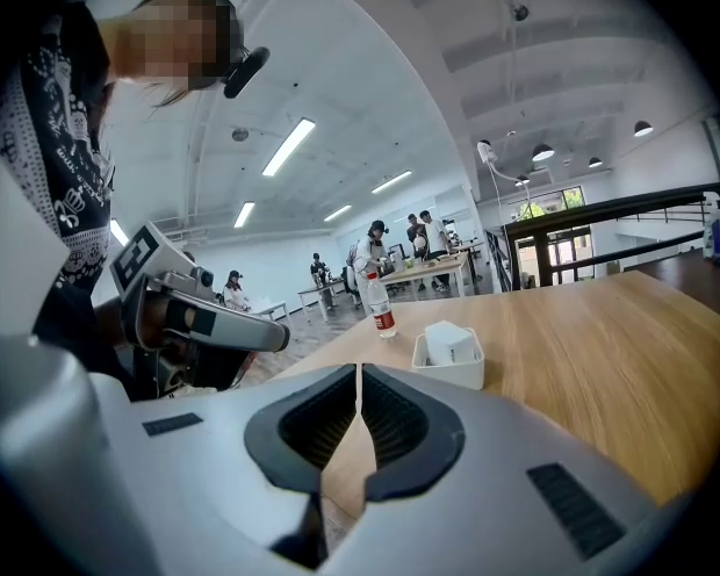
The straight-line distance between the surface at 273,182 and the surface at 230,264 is 2.54 m.
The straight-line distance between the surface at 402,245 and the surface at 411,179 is 2.12 m.
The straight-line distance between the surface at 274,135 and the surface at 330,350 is 3.59 m.
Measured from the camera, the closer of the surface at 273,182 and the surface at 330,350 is the surface at 330,350.
